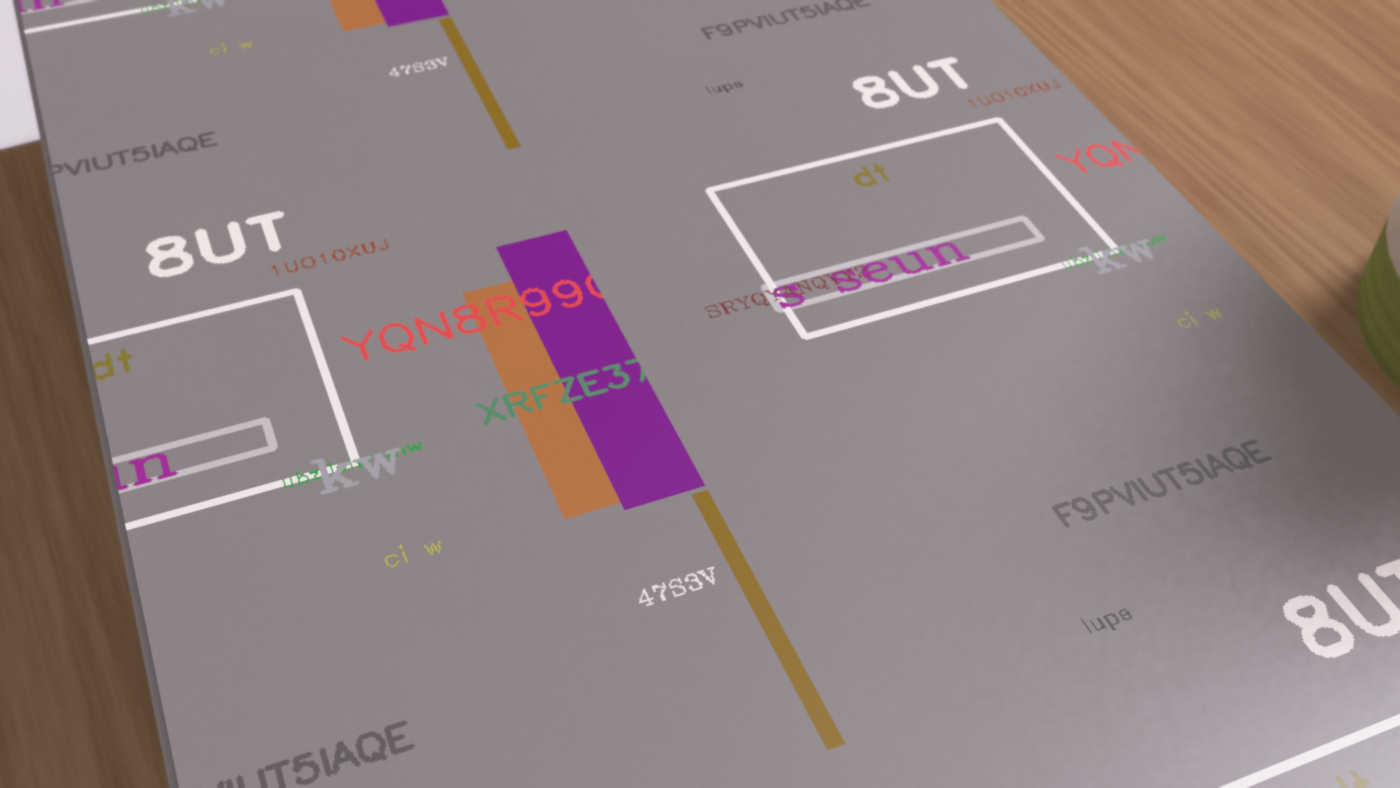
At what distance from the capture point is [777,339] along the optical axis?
19.7cm

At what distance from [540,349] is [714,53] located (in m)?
0.071

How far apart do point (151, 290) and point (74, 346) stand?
4.8cm

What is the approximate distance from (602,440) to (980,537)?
4.6 centimetres

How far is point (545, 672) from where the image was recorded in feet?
0.529

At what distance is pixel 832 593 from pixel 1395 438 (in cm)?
7.5

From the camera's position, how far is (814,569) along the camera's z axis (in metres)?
0.172

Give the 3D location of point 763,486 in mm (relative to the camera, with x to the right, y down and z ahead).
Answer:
(7, 11, 180)

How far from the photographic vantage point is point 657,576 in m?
0.170

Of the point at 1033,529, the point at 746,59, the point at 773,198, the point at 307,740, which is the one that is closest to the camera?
the point at 307,740

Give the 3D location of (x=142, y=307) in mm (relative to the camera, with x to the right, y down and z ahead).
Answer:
(-72, -11, 198)

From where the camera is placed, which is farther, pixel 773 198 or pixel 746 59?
pixel 746 59

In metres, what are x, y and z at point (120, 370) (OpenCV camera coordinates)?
(-0.072, -0.003, 0.190)

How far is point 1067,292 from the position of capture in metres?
0.205

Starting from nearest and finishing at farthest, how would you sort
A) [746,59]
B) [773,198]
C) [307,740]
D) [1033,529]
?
[307,740] → [1033,529] → [773,198] → [746,59]

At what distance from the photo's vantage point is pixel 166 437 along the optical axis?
183 millimetres

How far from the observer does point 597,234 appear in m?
0.210

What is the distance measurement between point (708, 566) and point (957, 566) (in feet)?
0.092

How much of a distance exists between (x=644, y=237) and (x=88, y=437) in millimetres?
89

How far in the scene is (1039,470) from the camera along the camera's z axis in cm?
18.3

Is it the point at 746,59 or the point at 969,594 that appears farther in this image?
the point at 746,59

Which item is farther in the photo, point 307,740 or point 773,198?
point 773,198

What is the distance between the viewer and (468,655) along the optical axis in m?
0.163
